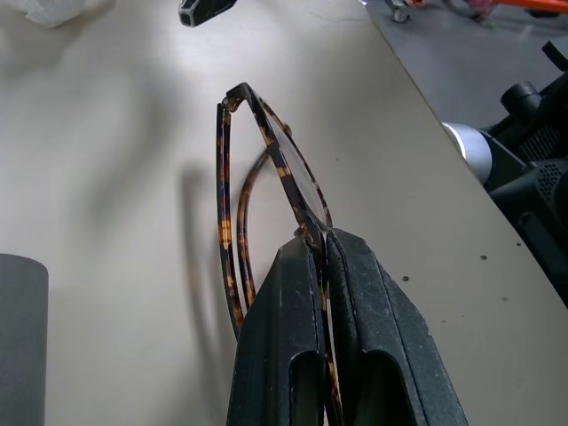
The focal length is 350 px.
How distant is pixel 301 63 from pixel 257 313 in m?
0.162

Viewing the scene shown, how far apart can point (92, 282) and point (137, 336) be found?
0.082 ft

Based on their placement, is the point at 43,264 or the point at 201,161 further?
the point at 201,161

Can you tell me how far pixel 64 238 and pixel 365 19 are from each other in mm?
214

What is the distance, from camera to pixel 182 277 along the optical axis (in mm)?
123

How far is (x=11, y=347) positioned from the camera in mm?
89

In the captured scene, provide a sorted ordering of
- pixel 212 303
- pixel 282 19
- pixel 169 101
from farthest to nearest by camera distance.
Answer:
pixel 282 19 → pixel 169 101 → pixel 212 303

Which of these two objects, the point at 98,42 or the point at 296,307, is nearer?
the point at 296,307

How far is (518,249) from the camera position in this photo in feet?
0.487

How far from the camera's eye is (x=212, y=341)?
114 millimetres

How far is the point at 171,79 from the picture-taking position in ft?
0.565

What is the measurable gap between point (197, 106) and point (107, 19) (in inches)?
3.31

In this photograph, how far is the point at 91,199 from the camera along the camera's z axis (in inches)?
5.26

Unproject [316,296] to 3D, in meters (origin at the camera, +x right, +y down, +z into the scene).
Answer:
(0.006, 0.016, 0.069)

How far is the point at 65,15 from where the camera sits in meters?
0.178

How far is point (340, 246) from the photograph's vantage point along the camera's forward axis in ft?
0.267

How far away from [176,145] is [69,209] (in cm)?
4.9

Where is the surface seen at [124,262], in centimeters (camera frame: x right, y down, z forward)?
(-5.7, 1.7, 12.3)

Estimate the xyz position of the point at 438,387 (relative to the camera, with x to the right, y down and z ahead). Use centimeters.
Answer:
(2.4, 2.8, 5.5)

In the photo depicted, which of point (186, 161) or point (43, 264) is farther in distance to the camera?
point (186, 161)

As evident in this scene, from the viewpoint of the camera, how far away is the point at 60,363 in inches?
4.07

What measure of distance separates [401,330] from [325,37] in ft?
0.633

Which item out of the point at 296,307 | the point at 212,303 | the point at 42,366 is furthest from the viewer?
the point at 212,303
